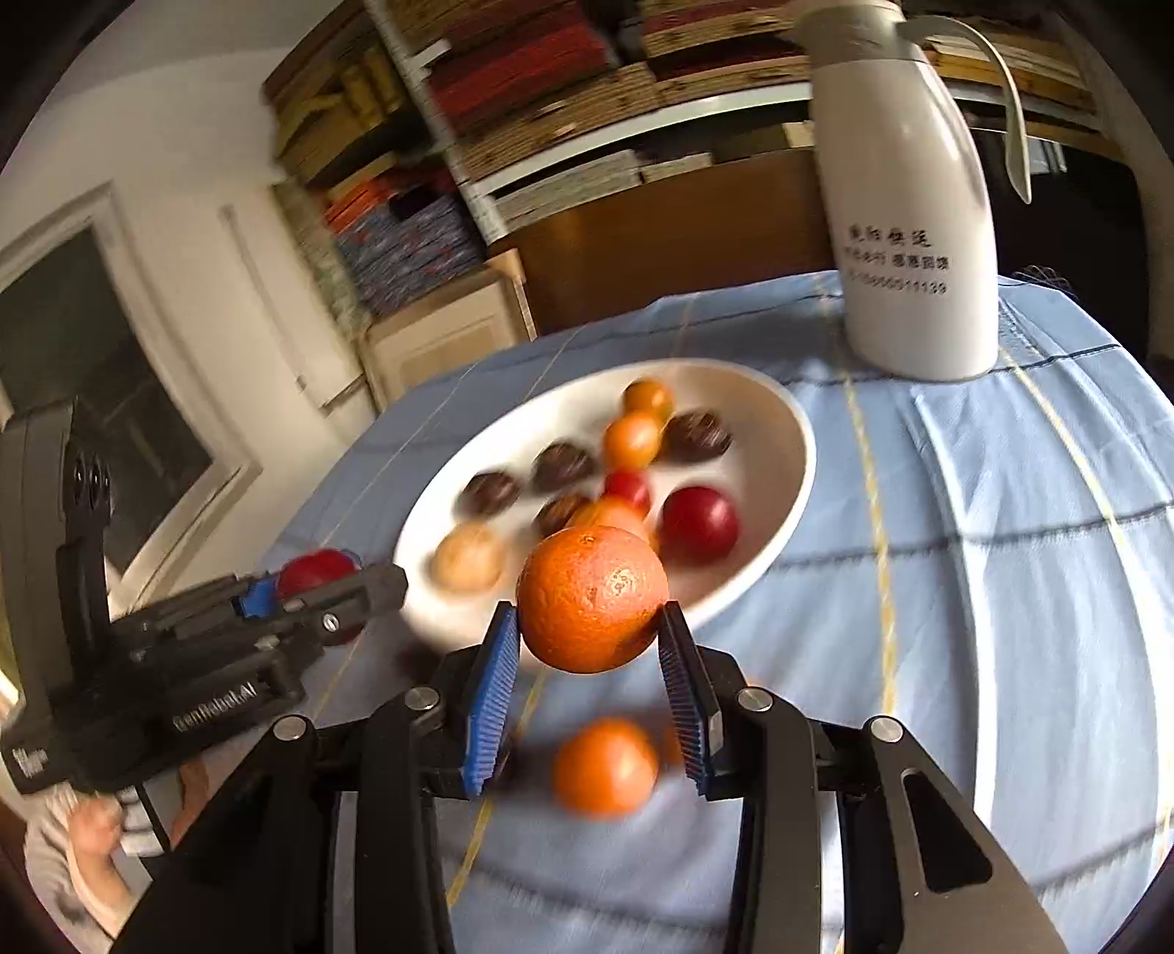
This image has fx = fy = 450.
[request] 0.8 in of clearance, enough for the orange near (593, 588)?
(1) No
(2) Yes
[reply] (1) No
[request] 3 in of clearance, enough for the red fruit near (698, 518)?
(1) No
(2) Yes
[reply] (2) Yes
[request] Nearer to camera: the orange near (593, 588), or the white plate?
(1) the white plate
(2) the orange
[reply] (2) the orange
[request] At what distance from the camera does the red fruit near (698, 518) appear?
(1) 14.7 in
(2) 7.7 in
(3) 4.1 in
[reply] (2) 7.7 in
